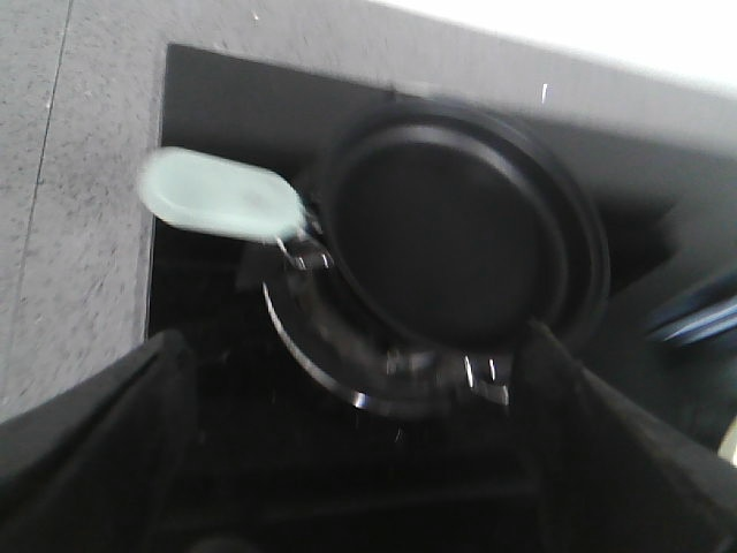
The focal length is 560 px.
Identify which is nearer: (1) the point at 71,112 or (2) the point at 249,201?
(2) the point at 249,201

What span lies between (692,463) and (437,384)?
0.27 metres

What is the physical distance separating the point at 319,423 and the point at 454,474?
8.3 centimetres

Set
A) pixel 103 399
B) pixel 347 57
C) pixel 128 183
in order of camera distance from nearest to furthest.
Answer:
pixel 103 399 < pixel 128 183 < pixel 347 57

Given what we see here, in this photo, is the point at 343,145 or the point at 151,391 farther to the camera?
the point at 343,145

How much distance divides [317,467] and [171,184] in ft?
0.57

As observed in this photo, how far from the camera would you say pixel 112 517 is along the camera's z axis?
0.08 meters

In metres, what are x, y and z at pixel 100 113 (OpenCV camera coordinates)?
(-0.169, -0.086, 0.358)

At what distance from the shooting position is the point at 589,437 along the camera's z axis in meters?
0.09

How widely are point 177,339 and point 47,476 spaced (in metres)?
0.04

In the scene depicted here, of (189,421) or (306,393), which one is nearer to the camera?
(189,421)

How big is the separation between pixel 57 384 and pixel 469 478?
0.22 meters

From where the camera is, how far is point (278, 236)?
0.786 feet

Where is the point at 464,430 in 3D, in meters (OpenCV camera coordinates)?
(0.057, 0.107, 0.337)

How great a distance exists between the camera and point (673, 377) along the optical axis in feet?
1.34

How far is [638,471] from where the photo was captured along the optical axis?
7.6cm

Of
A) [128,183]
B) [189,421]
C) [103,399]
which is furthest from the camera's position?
[128,183]

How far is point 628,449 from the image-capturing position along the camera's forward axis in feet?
0.26

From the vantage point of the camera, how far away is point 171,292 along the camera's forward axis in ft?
1.04

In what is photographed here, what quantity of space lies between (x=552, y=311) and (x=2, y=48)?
1.205 feet

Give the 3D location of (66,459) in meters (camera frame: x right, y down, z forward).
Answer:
(-0.037, 0.026, 0.070)

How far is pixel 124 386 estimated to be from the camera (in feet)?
0.28

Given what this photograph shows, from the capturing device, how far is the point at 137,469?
3.47 inches
